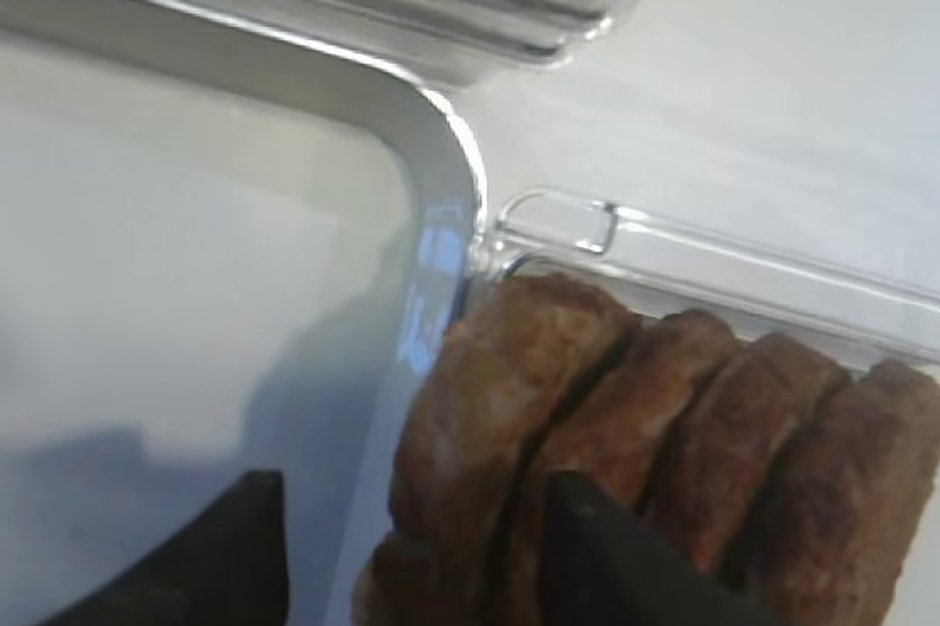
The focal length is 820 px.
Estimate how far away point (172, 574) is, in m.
0.086
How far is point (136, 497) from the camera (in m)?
0.190
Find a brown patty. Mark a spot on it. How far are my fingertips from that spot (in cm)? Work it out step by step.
Where the fingertips would meet: at (416, 531), depth: about 12.2 cm
Brown patty: at (725, 443), depth: about 14.1 cm
Ahead = object depth - fingertip depth = 14.1 - 12.2 = 1.9 cm
Right of the fingertips: about 5.3 cm
Down from the fingertips: about -1.1 cm
Total distance = sqrt(ahead^2 + right^2 + down^2) = sqrt(1.9^2 + 5.3^2 + (-1.1)^2) = 5.7 cm
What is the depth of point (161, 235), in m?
0.183
